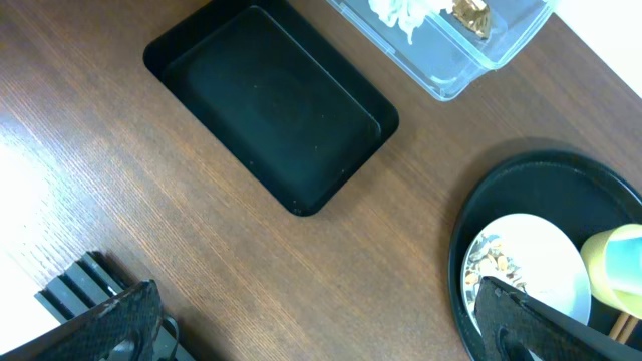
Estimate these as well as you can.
Q: How far do I shift left or right to line up with the black tray @ (297, 114), in centimetres? Leave out the unit. Use signs: + is right.
A: -3.2
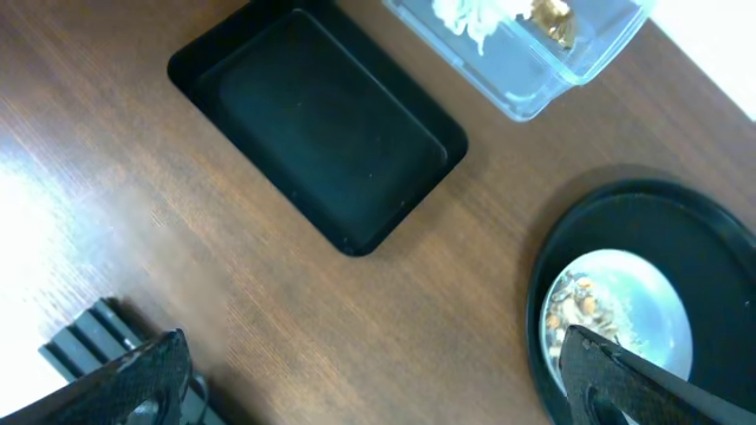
Q: How far do I shift left or right to line up with the black tray @ (295, 84), in centimetres? Leave out the unit. Count right as positive.
A: -9.4
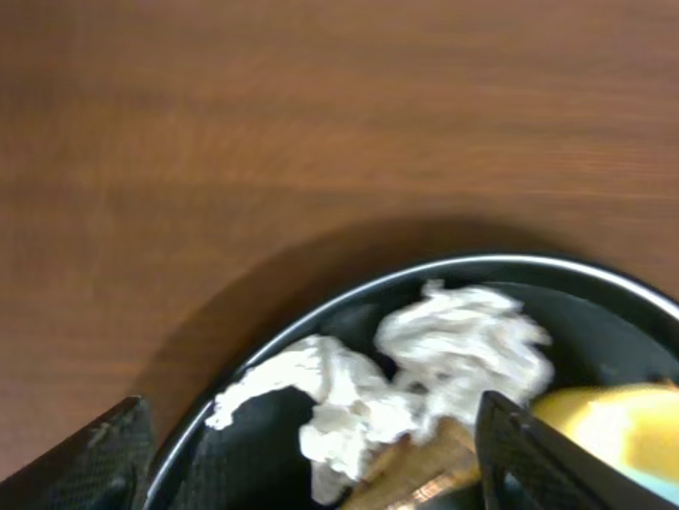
Q: How far do I shift left or right to line up with the shallow black tray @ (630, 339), in centimetres? Leave out the unit. Count right as positive.
A: 16.7
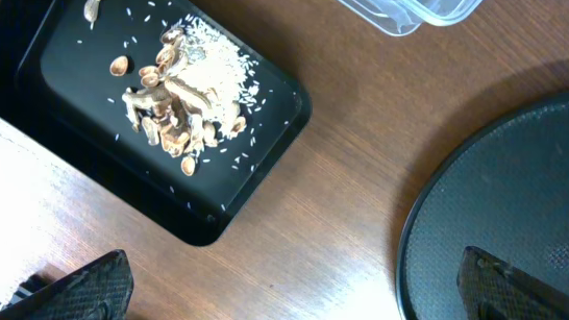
Q: How far do I shift left or right to line up with the black tray @ (39, 78), in centimetres? Leave out the unit. Count right as positive.
A: -25.9
